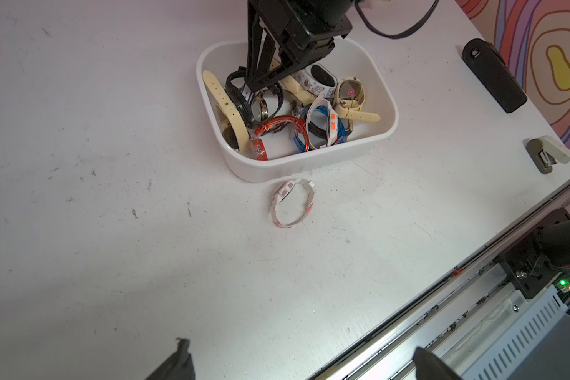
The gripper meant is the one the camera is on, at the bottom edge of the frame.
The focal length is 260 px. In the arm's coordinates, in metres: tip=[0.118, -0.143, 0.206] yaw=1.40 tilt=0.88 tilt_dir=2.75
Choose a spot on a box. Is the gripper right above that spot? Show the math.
Box: pixel (309, 163)
Going straight down, the gripper lands at: (251, 342)
Offset right in the picture ≈ 0.057 m
Offset up in the picture ≈ 0.198 m
Picture right, in the arm's axes = (cos(yaw), sin(yaw)) = (cos(1.40), sin(1.40)) = (0.170, 0.985)
Picture up, in the arm's axes = (-sin(yaw), cos(yaw)) = (-0.985, 0.170)
Move = offset right * picture right + offset up * picture up = 0.057 * (0.170, 0.985) + 0.198 * (-0.985, 0.170) = (-0.185, 0.090) m
Target = tip + move = (0.118, -0.143) + (-0.185, 0.090) = (-0.067, -0.053) m
Distance to move = sqrt((-0.185)^2 + 0.090^2) = 0.206 m
Lined up (within 0.02 m)? 0.206 >= 0.02, so no
